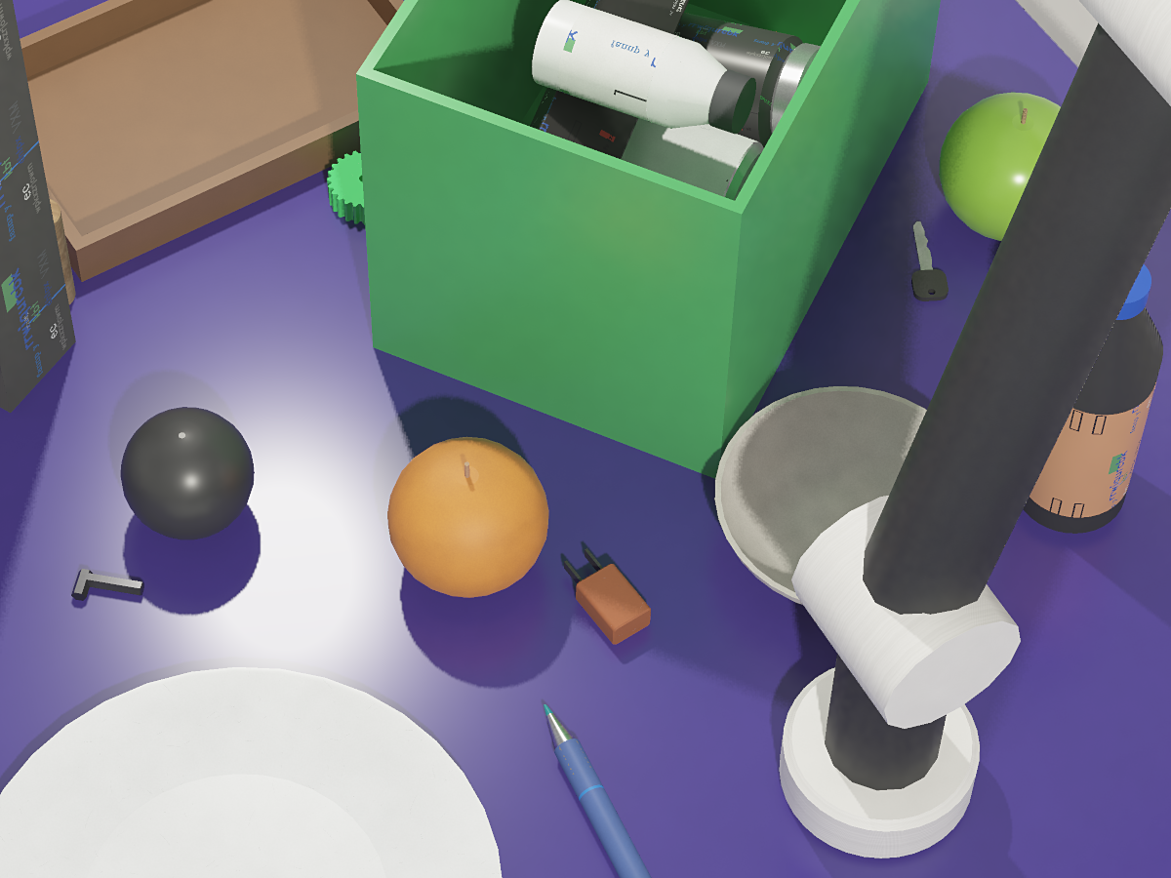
Between the hex key located at column 103, row 583 and the plug located at column 610, row 600, what's the distance in m? Answer in JSON.
=> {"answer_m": 0.26}
Can you estimate how far pixel column 450, row 590 is from the ball located at column 187, row 473 in m? Answer in JSON.
=> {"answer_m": 0.14}
what depth is the hex key located at column 103, row 583 at
Report lengths in m. Answer in JSON.
=> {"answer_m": 1.67}
What's the z-distance of the plug located at column 610, row 600 from the camera in m? Answer in JSON.
=> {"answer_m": 1.66}
What depth would a depth sensor at the camera report for the ball located at column 187, row 473 in m? Answer in JSON.
=> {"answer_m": 1.64}
How far away from the viewer does pixel column 450, row 590 sit in m? Answer in JSON.
=> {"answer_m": 1.64}
If I'm looking through this camera, how far away is pixel column 438, row 645 in m? Answer in JSON.
=> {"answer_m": 1.66}
Distance of pixel column 601, row 118 from the lens in m? Answer in JSON.
=> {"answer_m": 1.72}
